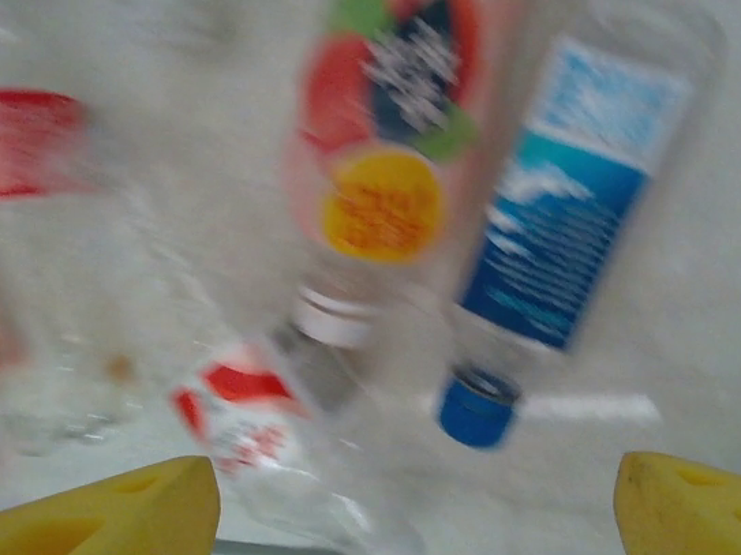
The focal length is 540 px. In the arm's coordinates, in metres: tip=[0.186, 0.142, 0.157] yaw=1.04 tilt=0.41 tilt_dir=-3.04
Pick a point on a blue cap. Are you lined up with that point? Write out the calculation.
Blue cap: pixel (479, 405)
Where the gripper would land: (483, 342)
Error right in the picture ~ -0.003 m
Error up in the picture ~ -0.027 m
Picture right, in the arm's axes = (cos(yaw), sin(yaw)) = (cos(1.04), sin(1.04)) = (0.506, 0.862)
Picture up, in the arm's axes = (-sin(yaw), cos(yaw)) = (-0.862, 0.506)
Move = error right * picture right + error up * picture up = -0.003 * (0.506, 0.862) + (-0.027) * (-0.862, 0.506) = (0.022, -0.016) m
Target = tip + move = (0.186, 0.142) + (0.022, -0.016) = (0.208, 0.126) m
Length of the move = sqrt(0.022**2 + (-0.016)**2) = 0.027 m
Lined up (within 0.02 m)? 0.027 >= 0.02, so no
